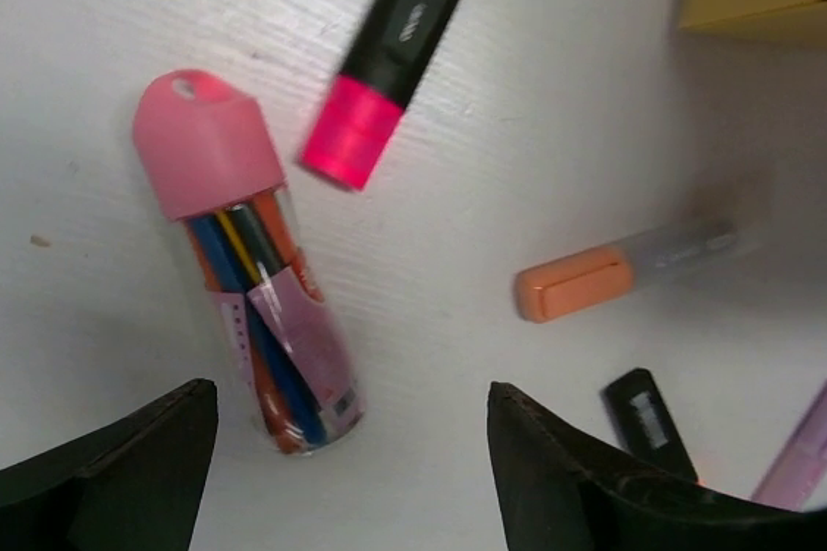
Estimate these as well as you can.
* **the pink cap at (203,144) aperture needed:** 4.0cm
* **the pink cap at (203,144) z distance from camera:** 17.1cm
